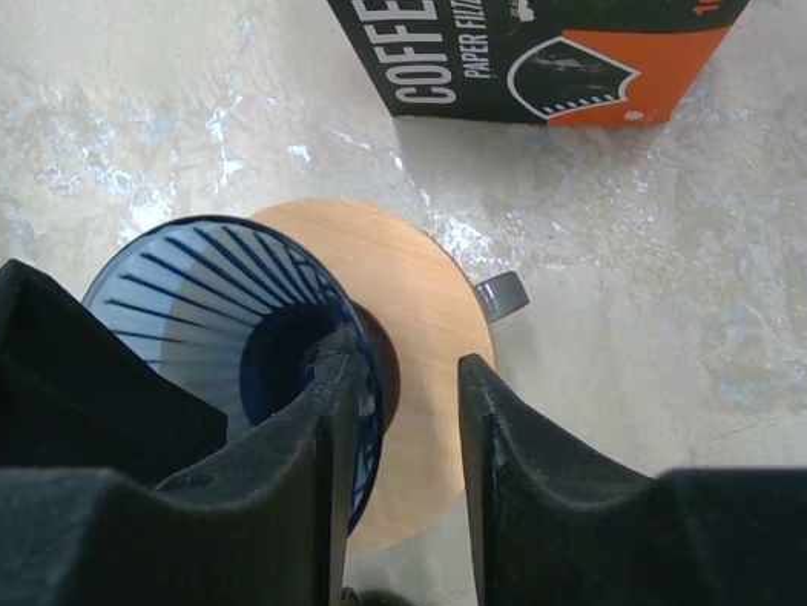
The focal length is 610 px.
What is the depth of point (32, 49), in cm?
33.7
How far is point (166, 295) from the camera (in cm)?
17.5
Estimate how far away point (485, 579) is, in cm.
9.6
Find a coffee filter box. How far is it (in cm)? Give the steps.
Pixel: (583, 43)
Edges: (342, 25), (731, 25)
Apparent size = 731 - 342 = 389 px
Physical size ≈ 12.9 cm
Depth = focal length * physical size / apparent size = 610 * 12.9 / 389 = 20.2 cm
